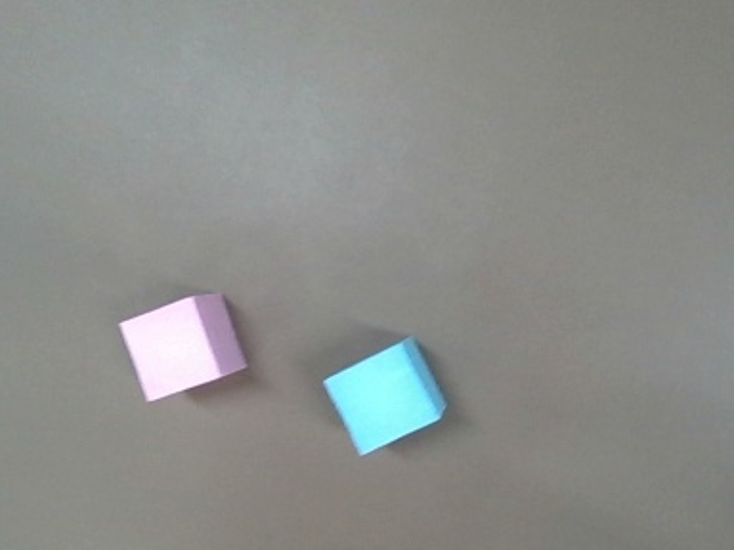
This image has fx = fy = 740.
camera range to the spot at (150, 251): 60 cm
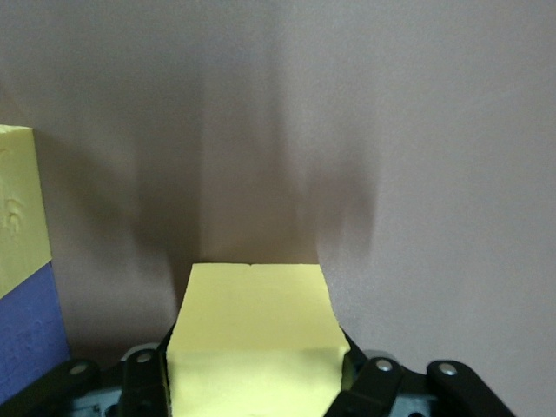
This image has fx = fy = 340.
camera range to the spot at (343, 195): 16 cm
